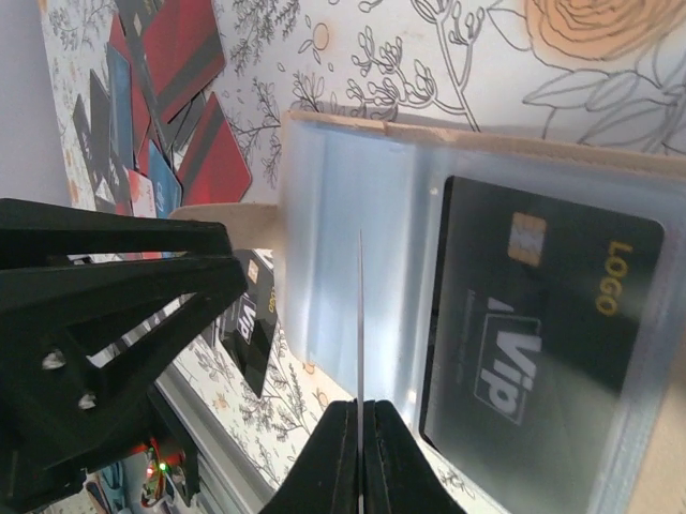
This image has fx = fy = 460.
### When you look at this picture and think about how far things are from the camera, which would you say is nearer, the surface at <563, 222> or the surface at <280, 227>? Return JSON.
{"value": "surface at <563, 222>"}

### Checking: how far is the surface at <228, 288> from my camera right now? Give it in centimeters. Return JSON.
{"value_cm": 16}

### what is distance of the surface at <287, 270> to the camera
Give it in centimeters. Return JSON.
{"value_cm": 19}

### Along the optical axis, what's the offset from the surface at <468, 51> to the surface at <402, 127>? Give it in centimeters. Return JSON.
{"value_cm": 2}

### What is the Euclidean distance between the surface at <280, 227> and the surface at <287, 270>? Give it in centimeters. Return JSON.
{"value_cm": 2}

